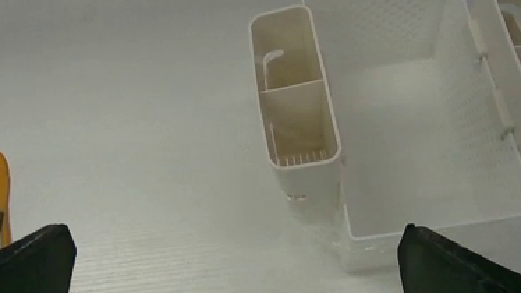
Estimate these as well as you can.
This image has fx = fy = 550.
How far forward, along the gripper's axis, is the thin orange knife at [0, 163] from the tips of the jaws (mm)?
255 millimeters
How much do the fingers need to go left or right to get in line with the thin orange knife at [0, 163] (mm)?
222 millimeters left
